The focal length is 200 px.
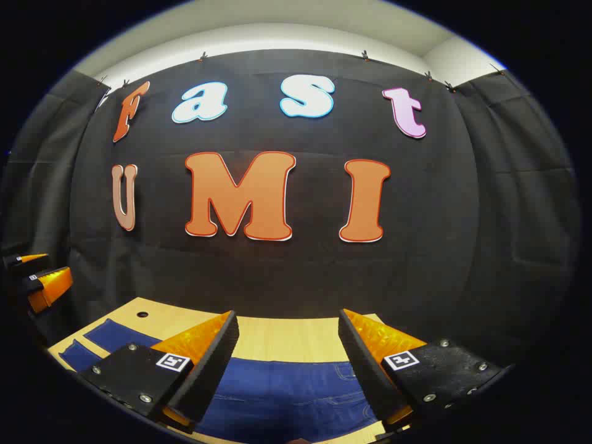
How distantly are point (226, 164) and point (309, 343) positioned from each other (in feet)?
2.30

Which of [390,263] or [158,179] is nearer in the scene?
[158,179]

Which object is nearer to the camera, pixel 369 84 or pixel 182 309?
pixel 369 84

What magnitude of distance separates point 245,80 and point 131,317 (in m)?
1.11

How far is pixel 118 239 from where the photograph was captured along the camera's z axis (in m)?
0.57

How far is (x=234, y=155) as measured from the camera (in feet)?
1.86

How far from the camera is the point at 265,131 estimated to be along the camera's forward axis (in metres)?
0.56

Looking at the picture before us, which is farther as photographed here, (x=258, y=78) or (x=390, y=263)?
(x=390, y=263)

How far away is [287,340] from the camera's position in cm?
54.1

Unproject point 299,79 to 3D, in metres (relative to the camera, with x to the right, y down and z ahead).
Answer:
(0.021, -0.569, 0.524)

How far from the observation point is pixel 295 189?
602 millimetres

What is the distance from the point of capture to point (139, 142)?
52.9 cm

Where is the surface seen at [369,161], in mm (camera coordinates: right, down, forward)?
(243, -227, 596)

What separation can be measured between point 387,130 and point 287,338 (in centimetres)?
87.6

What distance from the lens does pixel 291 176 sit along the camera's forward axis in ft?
1.94

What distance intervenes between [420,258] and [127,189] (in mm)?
1176

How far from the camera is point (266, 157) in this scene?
22.49 inches

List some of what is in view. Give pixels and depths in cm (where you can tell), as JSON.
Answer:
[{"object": "table", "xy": [272, 338], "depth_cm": 54.1}, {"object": "jeans", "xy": [289, 394]}, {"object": "legs", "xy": [105, 338]}]
